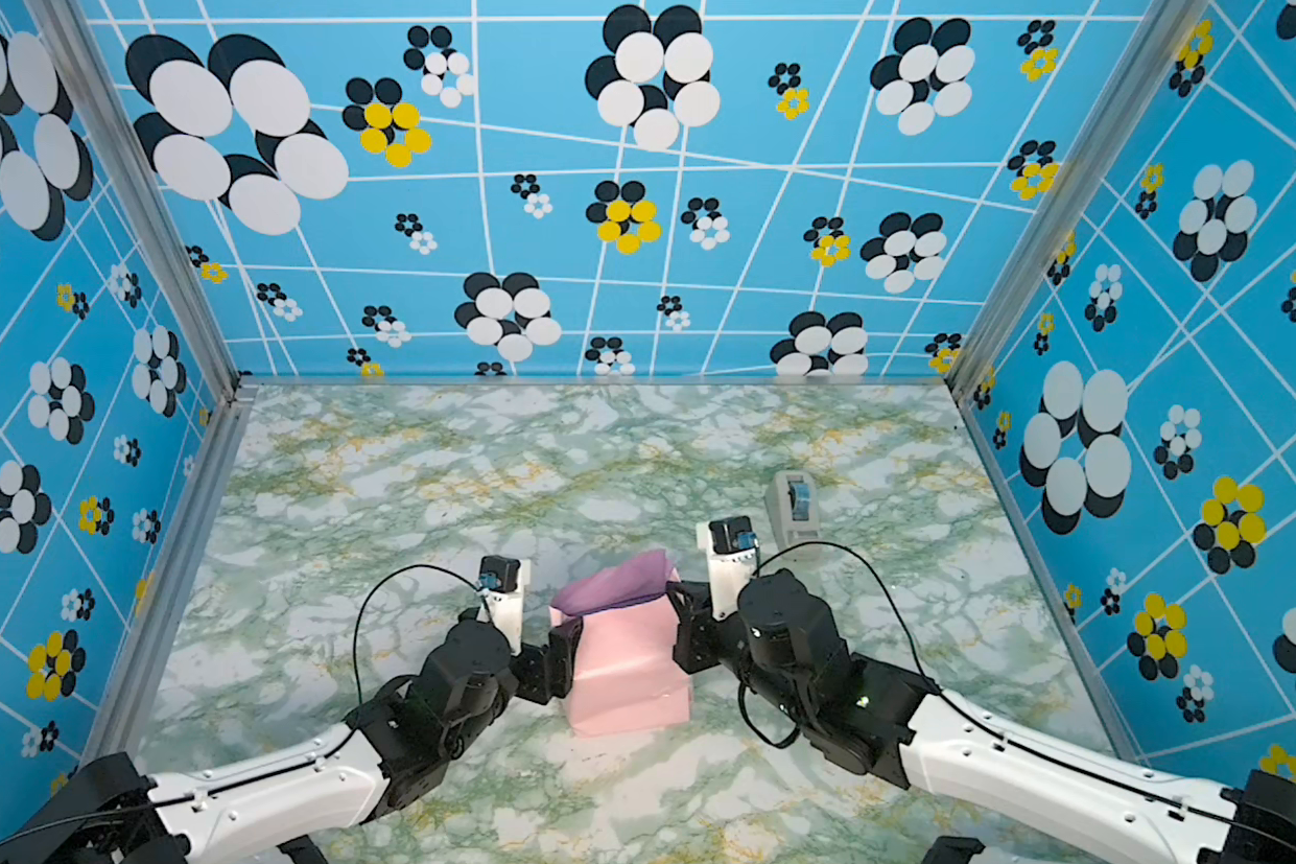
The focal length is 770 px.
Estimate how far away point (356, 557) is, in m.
1.031
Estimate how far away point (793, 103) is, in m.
0.931
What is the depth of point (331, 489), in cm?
109.9
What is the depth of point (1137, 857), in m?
0.456
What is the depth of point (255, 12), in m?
0.841
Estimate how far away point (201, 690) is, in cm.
92.2
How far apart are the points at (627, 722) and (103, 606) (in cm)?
65.6
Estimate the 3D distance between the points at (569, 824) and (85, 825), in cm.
51.1
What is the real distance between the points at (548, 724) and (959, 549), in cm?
59.9
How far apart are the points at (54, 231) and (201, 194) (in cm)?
20.4
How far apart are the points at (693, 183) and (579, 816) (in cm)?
78.0
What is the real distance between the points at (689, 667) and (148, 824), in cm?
45.3
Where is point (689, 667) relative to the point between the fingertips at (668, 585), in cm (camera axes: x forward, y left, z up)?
-9.5, -0.4, -5.9
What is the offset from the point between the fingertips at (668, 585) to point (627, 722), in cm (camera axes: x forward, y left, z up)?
5.5, 3.8, -16.4
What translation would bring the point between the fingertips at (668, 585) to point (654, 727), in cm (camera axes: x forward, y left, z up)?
6.2, 0.7, -17.3
